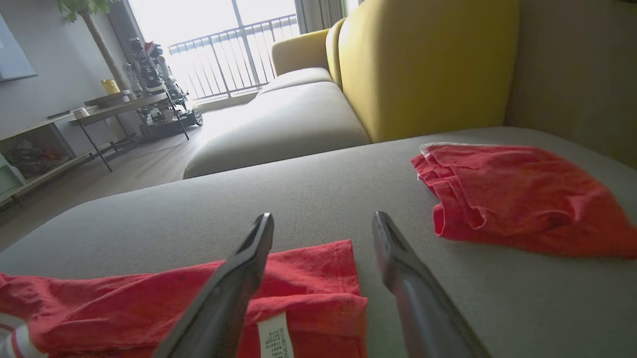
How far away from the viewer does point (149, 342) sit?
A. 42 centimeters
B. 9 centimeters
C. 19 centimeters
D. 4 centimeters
C
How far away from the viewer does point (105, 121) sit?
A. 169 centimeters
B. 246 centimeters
B
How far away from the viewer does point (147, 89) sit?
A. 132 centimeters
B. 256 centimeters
B
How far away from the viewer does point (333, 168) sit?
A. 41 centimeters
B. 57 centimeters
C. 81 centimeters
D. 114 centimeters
A
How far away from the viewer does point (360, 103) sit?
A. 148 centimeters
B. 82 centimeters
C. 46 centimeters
B
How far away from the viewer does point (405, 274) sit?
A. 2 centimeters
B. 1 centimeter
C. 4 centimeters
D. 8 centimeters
D
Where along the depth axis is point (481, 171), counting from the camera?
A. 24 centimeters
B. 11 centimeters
A
